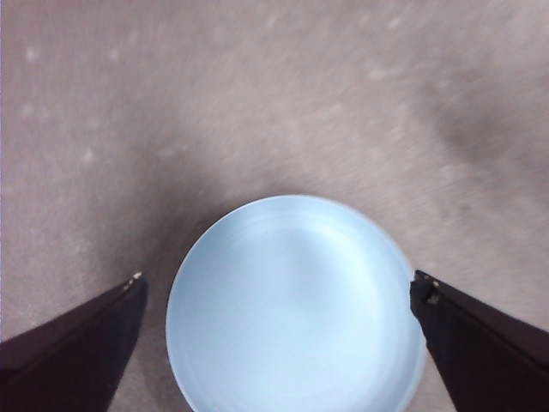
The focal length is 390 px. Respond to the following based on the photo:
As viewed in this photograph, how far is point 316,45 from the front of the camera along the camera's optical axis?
1.552 feet

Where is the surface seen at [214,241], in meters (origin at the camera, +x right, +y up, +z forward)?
(-0.056, -0.029, 0.326)

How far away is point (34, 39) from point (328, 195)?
0.362 metres

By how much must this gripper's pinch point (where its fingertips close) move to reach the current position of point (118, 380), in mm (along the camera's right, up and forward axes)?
(-46, -23, -21)

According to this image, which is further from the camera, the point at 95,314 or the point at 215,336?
the point at 215,336

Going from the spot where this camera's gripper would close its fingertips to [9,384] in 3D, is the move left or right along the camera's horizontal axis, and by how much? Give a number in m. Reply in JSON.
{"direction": "left", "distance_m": 0.051}

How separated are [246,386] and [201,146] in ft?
0.740

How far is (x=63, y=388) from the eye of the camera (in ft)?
0.289

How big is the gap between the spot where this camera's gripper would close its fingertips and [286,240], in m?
0.216

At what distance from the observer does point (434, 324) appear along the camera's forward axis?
11.8cm

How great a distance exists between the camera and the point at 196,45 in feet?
1.475

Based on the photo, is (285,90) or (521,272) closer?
(521,272)

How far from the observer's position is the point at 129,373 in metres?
0.295

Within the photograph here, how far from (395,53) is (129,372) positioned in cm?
44.5

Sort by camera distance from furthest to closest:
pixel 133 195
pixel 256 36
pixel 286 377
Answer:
pixel 256 36 → pixel 133 195 → pixel 286 377

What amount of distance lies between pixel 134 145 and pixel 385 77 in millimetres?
294

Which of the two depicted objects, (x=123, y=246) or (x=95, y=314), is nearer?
(x=95, y=314)

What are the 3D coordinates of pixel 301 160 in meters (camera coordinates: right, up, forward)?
(0.021, 0.047, 0.398)

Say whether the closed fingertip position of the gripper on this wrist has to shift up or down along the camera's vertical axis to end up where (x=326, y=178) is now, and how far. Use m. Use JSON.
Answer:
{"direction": "up", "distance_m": 0.056}

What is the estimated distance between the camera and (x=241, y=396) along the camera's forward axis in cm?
29.2

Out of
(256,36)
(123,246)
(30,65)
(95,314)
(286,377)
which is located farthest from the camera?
(256,36)

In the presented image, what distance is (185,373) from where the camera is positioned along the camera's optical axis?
0.285 metres

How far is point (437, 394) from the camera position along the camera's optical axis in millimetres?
312

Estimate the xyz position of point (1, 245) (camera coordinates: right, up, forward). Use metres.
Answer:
(-0.232, -0.033, 0.324)

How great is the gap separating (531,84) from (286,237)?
380 mm

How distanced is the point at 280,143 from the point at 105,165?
17.2 cm

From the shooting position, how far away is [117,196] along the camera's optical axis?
357mm
